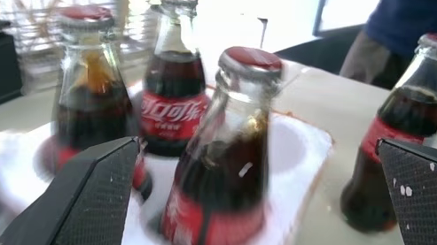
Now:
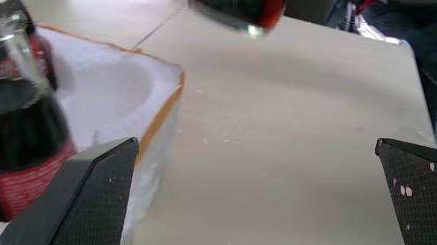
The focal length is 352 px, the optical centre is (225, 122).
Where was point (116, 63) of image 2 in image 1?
hidden
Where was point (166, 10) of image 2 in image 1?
hidden
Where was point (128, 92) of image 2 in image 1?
[282, 151]
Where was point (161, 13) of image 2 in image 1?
hidden
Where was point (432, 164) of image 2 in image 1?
on the gripper
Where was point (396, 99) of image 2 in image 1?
out of view
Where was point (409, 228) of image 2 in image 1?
on the gripper
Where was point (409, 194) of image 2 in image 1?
on the gripper
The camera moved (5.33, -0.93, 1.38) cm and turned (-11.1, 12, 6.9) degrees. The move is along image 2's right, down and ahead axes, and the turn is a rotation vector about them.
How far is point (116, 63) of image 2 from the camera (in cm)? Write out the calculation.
Same point in image 1: hidden, so can't triangulate
Estimated depth ≈ 26.1 cm
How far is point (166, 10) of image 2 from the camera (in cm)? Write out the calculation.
Same point in image 1: hidden, so can't triangulate
Estimated depth ≈ 60.3 cm
